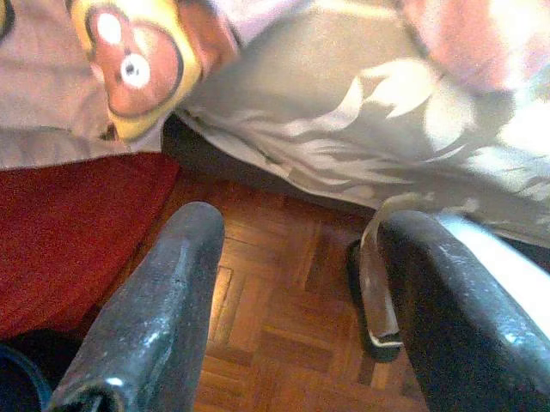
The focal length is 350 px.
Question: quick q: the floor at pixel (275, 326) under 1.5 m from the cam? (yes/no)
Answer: Yes

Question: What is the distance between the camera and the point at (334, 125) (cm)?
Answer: Roughly 22.8 cm.

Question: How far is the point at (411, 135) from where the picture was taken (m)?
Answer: It's about 0.211 m away.

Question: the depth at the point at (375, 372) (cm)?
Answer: It's about 61.3 cm away.

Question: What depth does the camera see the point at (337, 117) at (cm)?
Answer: Roughly 21.9 cm.

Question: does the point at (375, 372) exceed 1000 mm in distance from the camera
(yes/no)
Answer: No

